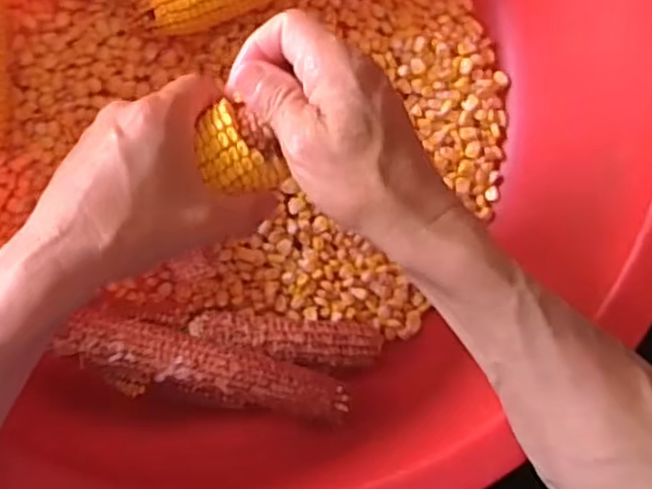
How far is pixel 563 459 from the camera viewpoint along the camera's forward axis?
13.77 inches

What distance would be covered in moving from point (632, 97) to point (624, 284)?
0.11 m

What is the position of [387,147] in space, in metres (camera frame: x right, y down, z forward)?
(0.027, -0.044, 0.322)

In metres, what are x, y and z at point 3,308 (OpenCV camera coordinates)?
(-0.142, 0.028, 0.291)

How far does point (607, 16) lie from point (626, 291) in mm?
169

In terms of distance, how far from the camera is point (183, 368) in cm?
41.5

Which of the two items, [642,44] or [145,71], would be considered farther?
[145,71]

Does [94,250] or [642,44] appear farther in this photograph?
[642,44]

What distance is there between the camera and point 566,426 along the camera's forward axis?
34.4cm

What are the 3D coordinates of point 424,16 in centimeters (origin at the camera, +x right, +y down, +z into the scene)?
(6.8, -16.2, 51.0)

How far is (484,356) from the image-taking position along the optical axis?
353 millimetres

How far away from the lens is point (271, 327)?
461mm

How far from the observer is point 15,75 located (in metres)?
0.46

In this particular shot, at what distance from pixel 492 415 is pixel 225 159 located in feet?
0.67

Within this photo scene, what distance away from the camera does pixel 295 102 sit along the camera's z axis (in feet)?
1.10

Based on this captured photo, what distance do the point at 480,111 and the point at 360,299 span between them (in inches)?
6.31

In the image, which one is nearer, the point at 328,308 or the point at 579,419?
the point at 579,419

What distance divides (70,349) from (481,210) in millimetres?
300

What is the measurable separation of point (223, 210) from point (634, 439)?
0.22 metres

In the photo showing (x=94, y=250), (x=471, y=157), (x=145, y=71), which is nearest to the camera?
(x=94, y=250)

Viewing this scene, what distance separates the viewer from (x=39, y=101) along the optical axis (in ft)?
1.51

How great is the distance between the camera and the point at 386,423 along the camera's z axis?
1.402ft

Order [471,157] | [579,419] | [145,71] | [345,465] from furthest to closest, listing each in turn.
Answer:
[471,157] > [145,71] > [345,465] > [579,419]
